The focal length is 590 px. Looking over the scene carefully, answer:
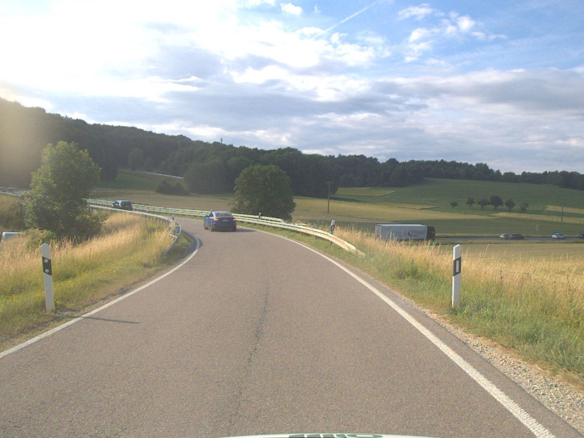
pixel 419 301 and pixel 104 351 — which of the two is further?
pixel 419 301

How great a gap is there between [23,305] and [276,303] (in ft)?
13.3

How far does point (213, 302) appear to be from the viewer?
419 inches

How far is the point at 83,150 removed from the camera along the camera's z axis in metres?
45.1

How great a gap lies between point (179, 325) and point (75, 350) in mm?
1699

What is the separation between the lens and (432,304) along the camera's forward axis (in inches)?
387

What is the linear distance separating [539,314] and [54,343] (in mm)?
6665

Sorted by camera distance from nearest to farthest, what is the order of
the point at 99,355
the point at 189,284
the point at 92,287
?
the point at 99,355 < the point at 92,287 < the point at 189,284

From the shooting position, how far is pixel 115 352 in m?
6.75

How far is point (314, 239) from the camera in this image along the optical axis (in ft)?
93.1

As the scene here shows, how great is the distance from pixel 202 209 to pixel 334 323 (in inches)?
2275

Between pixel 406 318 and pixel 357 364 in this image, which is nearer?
pixel 357 364

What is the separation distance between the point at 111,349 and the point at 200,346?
101 centimetres

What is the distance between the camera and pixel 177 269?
17.4 meters

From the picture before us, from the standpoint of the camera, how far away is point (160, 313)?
369 inches

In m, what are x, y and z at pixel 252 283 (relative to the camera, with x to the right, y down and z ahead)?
(-0.90, 1.40, 13.40)

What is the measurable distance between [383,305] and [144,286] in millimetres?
5857

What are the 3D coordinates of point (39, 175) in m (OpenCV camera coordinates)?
(-18.11, -3.01, 42.73)

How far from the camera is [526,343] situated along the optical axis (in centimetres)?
674

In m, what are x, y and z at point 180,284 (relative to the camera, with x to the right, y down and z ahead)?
(-2.52, 1.42, 13.39)

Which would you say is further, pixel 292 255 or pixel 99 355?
pixel 292 255

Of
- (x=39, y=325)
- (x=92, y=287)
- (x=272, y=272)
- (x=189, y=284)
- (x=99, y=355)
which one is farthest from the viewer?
(x=272, y=272)

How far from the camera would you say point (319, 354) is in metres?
6.47
